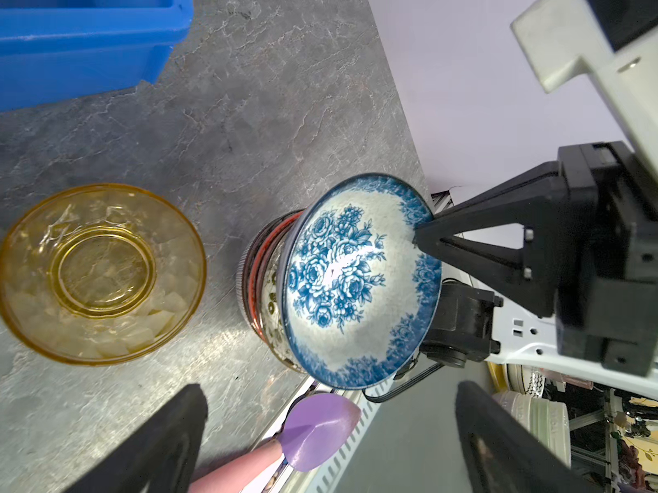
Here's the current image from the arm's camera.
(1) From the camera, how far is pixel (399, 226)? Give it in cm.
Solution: 19.0 centimeters from the camera.
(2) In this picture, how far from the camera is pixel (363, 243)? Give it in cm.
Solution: Around 20.2 centimeters.
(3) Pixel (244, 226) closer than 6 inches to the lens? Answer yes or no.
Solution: No.
